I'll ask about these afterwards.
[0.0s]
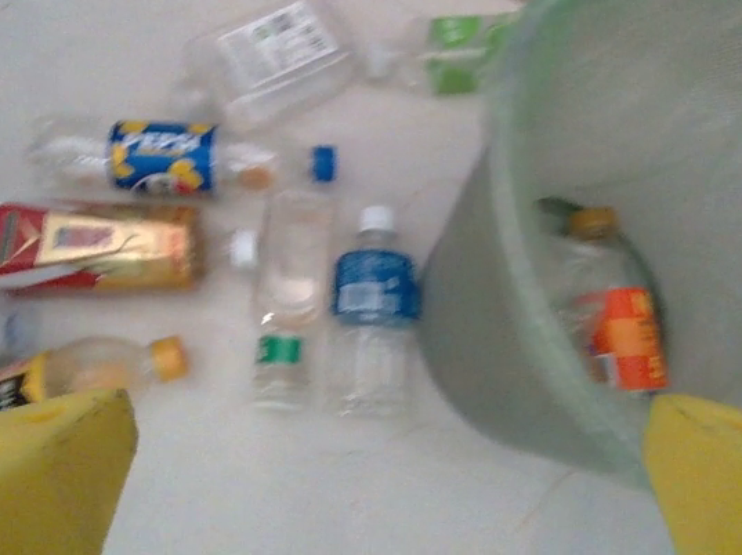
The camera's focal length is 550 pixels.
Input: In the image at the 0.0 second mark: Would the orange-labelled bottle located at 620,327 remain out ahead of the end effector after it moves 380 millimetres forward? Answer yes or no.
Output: no
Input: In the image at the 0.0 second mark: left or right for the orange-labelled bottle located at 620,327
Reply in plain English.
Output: Pretty sure it's right.
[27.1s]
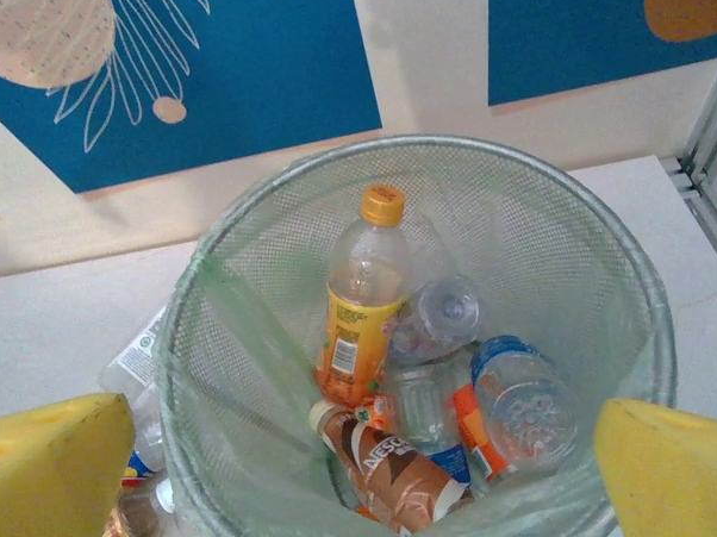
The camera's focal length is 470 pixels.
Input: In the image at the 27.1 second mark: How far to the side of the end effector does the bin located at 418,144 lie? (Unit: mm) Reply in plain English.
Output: Roughly 38 millimetres to the right.
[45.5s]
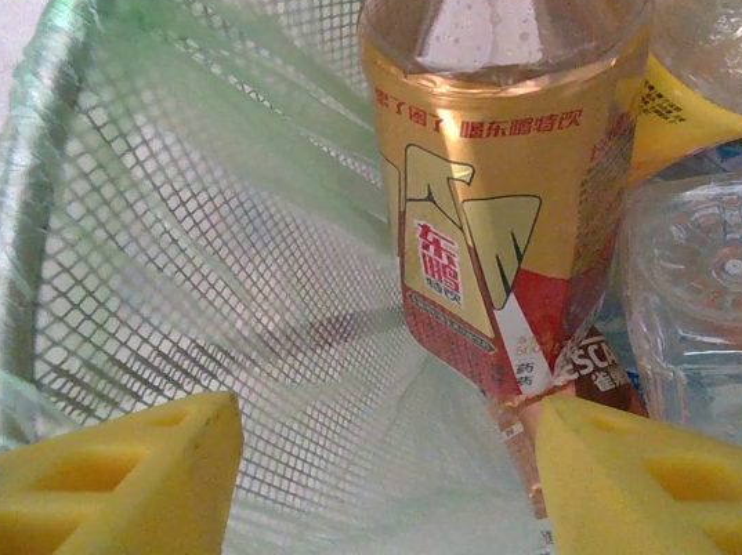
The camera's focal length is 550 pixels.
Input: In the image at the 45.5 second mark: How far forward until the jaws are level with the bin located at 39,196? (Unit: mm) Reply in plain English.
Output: 24 millimetres ahead.
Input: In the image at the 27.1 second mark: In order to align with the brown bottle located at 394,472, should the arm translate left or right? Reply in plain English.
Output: Easy: right.
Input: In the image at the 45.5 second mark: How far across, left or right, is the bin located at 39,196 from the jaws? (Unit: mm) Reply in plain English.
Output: That's 67 millimetres to the left.
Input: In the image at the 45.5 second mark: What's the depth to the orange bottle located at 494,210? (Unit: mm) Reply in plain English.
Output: Its depth is about 121 millimetres.
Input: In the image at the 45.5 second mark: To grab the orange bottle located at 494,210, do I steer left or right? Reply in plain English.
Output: Right, that's it.
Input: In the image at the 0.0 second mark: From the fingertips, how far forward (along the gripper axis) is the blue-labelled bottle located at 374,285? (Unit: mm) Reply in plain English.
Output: Around 260 millimetres forward.
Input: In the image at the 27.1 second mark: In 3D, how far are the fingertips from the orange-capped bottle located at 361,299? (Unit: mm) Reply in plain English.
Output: 254 millimetres away.
